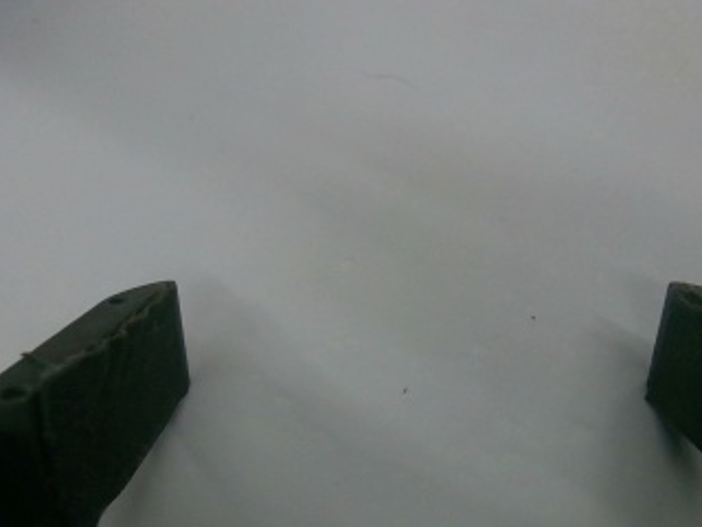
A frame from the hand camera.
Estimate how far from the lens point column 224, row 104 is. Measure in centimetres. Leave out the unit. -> 13.3
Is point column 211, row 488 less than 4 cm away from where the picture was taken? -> No
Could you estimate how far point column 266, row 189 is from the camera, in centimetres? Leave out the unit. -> 12.0
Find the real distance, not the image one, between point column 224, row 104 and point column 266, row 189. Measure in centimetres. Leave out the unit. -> 3.2
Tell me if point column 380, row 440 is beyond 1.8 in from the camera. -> Yes
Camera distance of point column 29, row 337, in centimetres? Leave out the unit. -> 10.6
